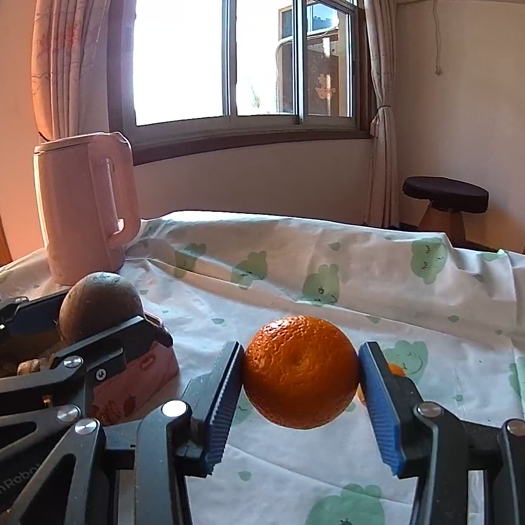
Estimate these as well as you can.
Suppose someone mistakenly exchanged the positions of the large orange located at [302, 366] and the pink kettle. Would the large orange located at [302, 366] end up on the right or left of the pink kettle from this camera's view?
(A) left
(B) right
(A) left
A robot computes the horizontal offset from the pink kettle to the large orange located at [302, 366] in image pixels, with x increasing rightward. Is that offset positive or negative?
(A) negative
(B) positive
(B) positive
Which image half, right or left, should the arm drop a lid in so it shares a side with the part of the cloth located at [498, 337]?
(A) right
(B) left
(A) right
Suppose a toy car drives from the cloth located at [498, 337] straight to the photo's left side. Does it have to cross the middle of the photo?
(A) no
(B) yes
(B) yes
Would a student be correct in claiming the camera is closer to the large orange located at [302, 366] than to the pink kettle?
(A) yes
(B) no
(A) yes
